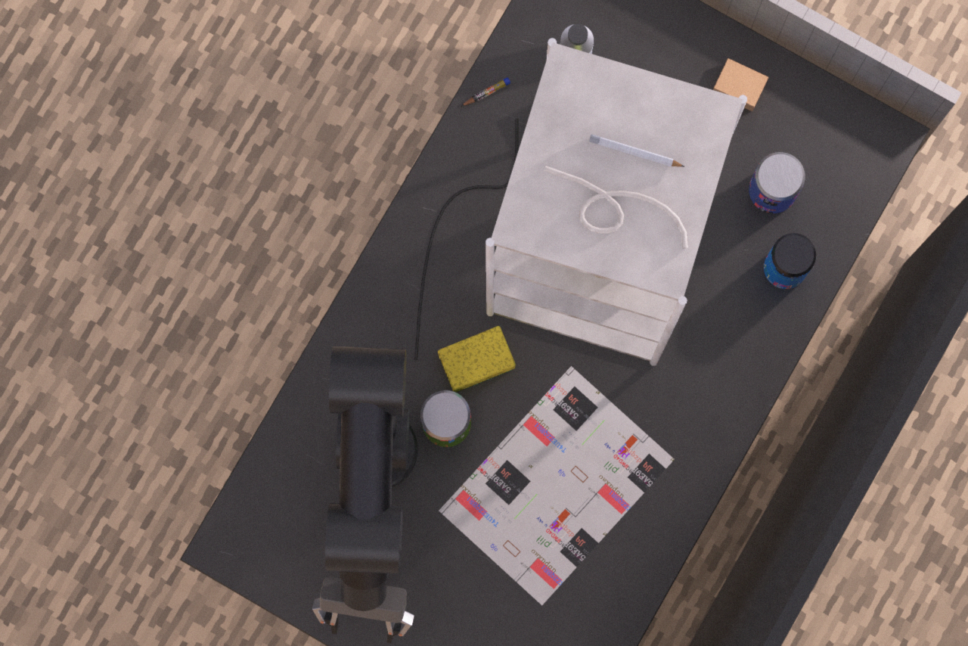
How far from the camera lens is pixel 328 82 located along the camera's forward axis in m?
5.034

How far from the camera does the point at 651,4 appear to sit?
4.079 m

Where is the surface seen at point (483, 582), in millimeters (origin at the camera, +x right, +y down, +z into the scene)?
(-1, 389, 3951)

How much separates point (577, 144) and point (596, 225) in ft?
0.359

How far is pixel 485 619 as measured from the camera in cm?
394.3

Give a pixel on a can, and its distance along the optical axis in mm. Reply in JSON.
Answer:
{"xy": [789, 261], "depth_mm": 3896}

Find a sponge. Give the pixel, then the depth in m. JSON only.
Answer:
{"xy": [476, 359], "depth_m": 3.960}

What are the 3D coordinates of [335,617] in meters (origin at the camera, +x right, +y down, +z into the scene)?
(-0.210, 0.416, 3.726)

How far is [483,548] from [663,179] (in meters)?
0.790

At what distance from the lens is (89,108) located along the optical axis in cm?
502.8

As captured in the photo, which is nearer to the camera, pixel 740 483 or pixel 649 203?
pixel 649 203

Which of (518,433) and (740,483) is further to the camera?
(740,483)

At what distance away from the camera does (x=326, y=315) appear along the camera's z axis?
13.155 ft

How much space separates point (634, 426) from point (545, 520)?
0.196 metres

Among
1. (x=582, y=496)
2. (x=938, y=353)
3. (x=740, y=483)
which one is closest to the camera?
(x=938, y=353)

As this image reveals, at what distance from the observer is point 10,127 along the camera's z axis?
5.024m

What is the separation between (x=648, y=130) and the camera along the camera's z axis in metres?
3.423

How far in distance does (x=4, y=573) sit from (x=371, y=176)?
3.320 feet

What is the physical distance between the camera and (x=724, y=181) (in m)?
4.038
